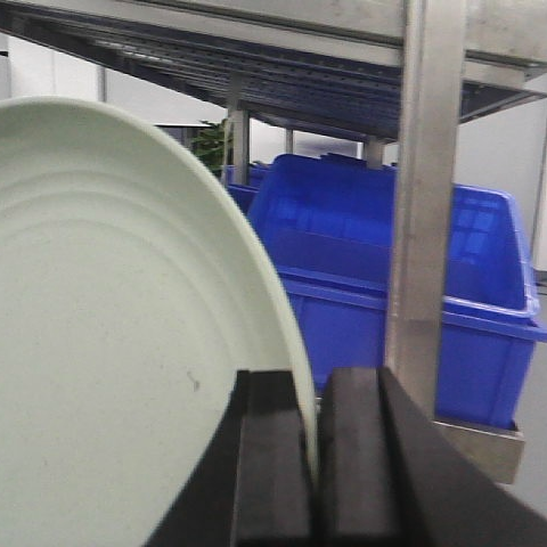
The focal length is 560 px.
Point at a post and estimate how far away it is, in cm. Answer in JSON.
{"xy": [429, 194], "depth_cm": 65.9}
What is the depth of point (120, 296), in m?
0.166
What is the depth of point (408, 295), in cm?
68.9
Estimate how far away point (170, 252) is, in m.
0.159
